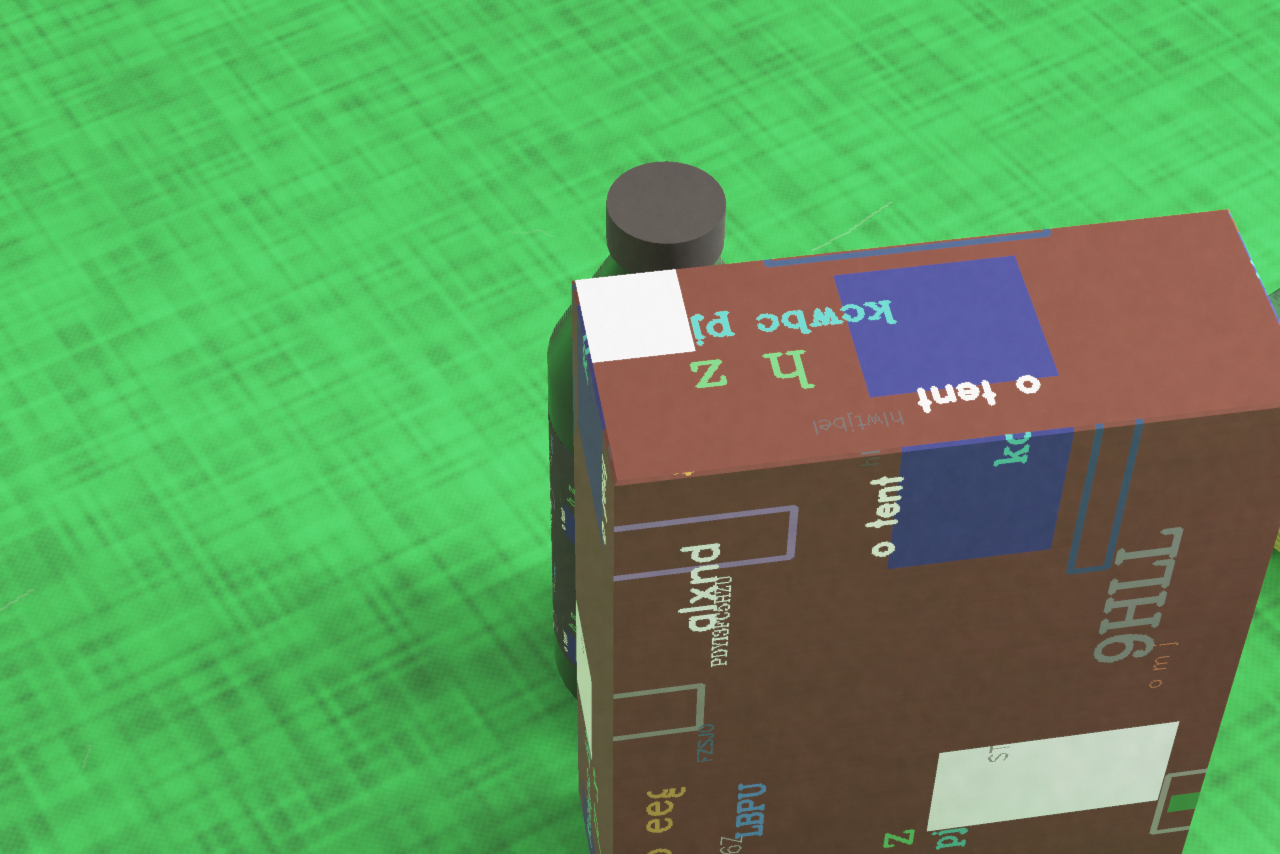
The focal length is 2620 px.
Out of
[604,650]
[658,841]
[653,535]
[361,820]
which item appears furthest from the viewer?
[361,820]

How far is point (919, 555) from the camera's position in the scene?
595 mm

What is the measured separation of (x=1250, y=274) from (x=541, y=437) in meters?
0.301

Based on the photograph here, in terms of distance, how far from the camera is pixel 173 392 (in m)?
0.858

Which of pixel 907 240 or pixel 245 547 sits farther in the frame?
pixel 907 240

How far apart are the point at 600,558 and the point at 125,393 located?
0.299 meters

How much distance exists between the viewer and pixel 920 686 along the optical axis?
63.4cm

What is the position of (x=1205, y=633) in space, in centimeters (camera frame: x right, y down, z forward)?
(13.7, 5.0, 63.7)

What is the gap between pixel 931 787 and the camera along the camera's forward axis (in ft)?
2.191

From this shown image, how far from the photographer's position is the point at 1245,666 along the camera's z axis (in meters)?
0.788

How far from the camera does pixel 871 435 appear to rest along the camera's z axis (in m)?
0.569

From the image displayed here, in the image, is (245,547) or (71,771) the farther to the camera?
(245,547)

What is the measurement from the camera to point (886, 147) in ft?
3.087

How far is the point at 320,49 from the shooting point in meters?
0.974

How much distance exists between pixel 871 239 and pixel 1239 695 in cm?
21.7

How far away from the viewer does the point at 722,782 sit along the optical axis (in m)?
0.650

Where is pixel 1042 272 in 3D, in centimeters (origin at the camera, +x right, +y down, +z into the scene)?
(9.3, -3.6, 60.3)

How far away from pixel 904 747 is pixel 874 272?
126mm

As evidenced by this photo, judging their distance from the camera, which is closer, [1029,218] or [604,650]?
[604,650]

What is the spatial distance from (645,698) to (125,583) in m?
0.245

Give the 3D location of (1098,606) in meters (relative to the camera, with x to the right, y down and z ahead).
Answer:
(0.109, 0.043, 0.621)

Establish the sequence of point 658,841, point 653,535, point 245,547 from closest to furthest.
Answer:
1. point 653,535
2. point 658,841
3. point 245,547

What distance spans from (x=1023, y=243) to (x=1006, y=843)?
0.175m
